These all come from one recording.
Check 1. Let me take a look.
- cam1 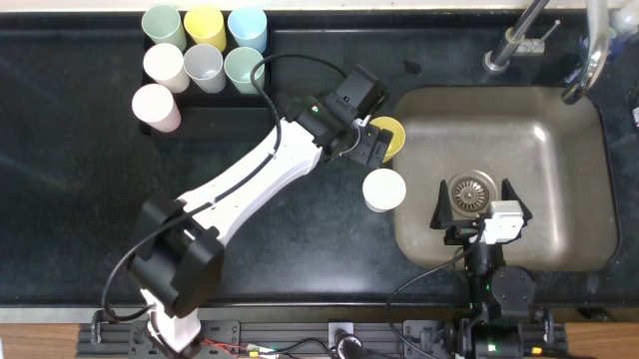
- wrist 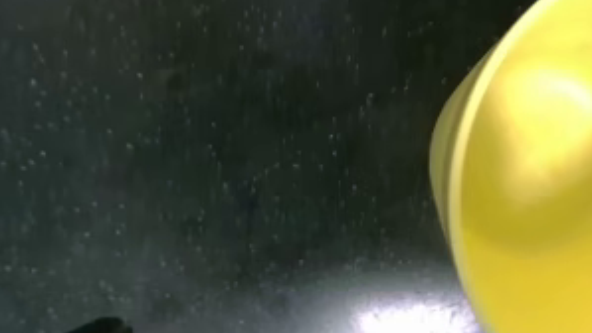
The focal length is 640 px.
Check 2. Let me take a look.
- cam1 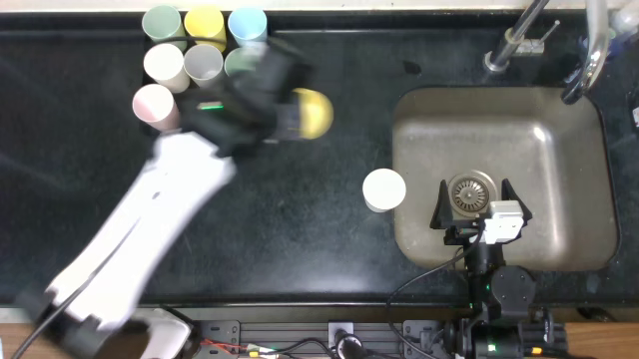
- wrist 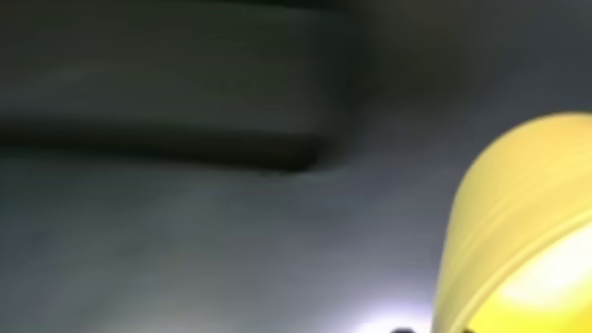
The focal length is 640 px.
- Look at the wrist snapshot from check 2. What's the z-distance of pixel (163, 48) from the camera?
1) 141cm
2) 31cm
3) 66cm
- 2) 31cm
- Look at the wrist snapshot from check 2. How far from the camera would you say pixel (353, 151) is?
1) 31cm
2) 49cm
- 1) 31cm
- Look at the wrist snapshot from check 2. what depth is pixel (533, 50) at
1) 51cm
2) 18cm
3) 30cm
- 3) 30cm
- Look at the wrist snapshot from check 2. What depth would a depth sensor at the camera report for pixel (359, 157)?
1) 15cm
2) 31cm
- 2) 31cm
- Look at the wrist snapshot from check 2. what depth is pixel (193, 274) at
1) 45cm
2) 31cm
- 2) 31cm
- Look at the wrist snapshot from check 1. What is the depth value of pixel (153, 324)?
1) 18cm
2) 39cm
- 1) 18cm
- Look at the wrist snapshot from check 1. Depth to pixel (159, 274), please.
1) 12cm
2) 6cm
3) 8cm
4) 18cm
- 4) 18cm
